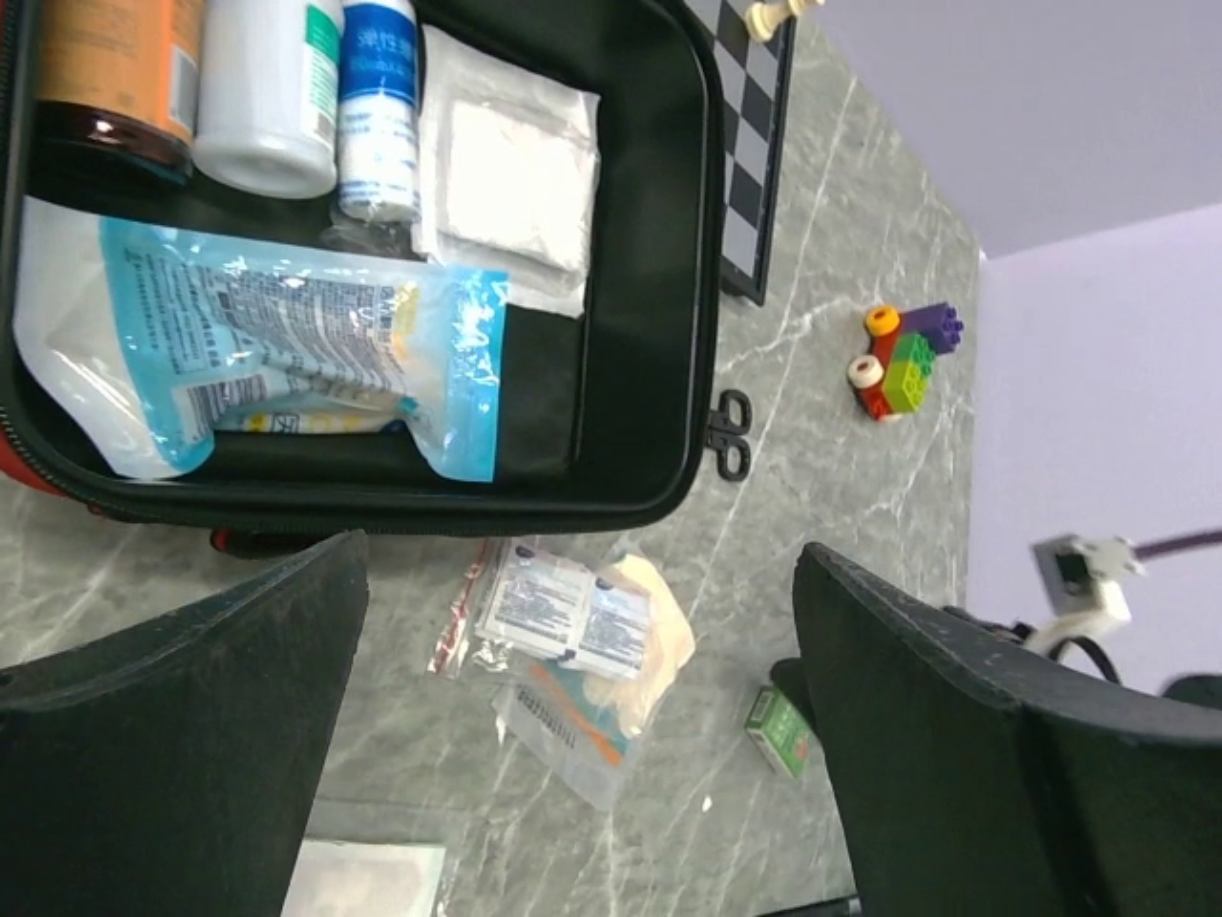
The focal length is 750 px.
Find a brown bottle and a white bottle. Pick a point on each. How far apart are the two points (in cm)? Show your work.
Brown bottle: pixel (117, 58), depth ≈ 21.1 cm
White bottle: pixel (270, 81), depth ≈ 24.0 cm
Offset in the image plane ≈ 3.2 cm
Depth offset = 24.0 - 21.1 = 2.9 cm
Total distance = √(offset in the image plane² + depth offset²) = √(3.2² + 2.9²) = 4.3 cm
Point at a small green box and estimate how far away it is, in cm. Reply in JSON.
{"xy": [778, 726], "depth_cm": 50.0}
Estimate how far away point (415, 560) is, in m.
0.33
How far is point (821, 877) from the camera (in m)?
0.56
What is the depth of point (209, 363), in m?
0.24
